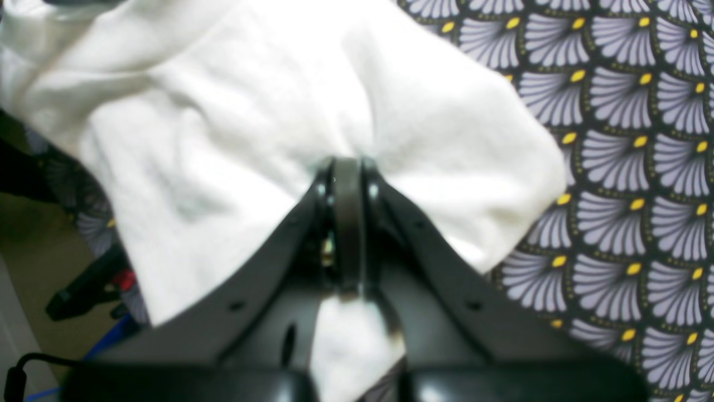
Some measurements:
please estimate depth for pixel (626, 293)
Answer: 12.3 cm
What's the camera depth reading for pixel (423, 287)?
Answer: 6.9 cm
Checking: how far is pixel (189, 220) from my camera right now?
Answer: 12.6 cm
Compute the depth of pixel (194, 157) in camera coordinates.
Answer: 12.7 cm
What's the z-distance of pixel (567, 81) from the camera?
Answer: 13.0 cm
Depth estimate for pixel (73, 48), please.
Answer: 13.2 cm
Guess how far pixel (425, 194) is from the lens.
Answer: 12.0 cm
